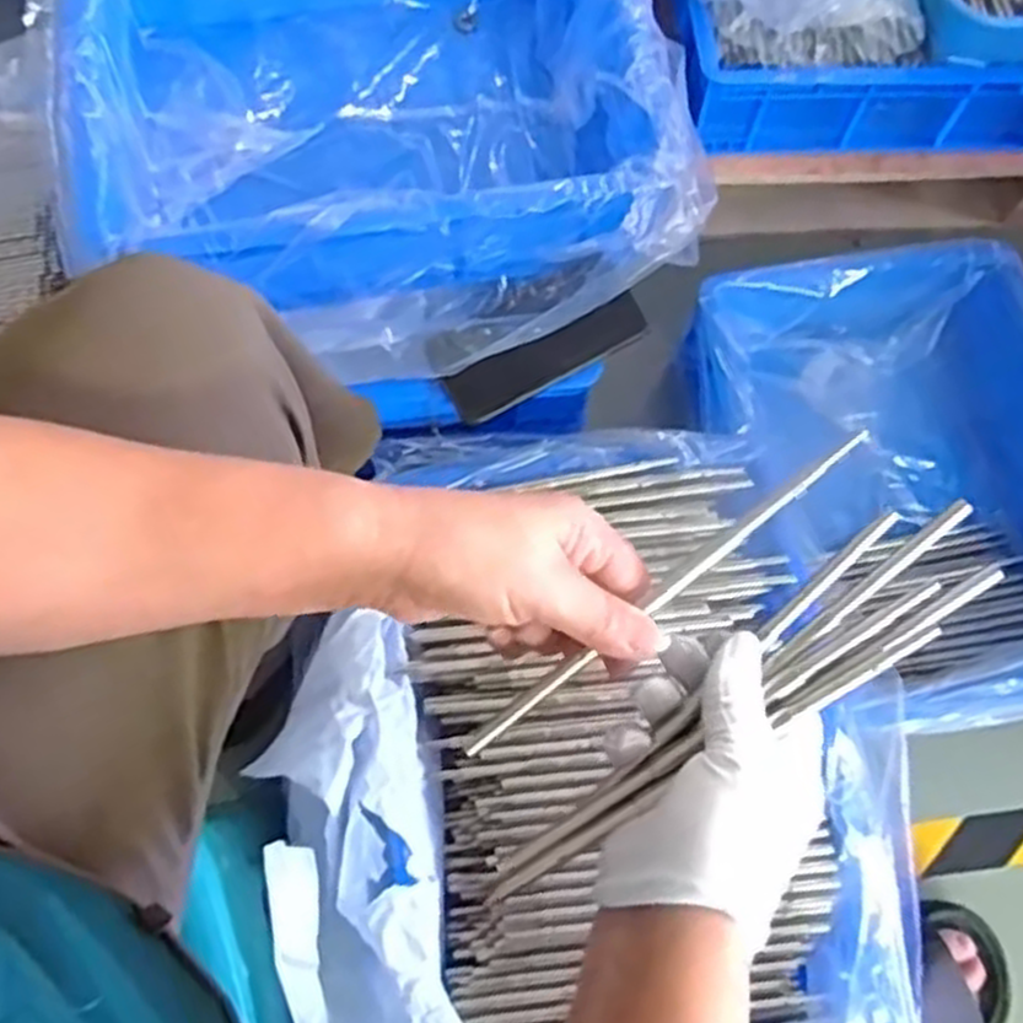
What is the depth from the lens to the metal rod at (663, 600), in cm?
40.4
